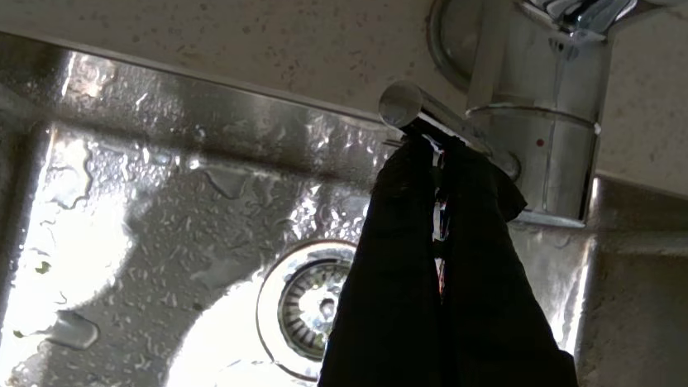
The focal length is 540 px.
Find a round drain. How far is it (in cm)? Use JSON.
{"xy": [308, 274], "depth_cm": 43.2}
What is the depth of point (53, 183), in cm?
38.0
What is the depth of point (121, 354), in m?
0.397
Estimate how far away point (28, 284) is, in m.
0.379
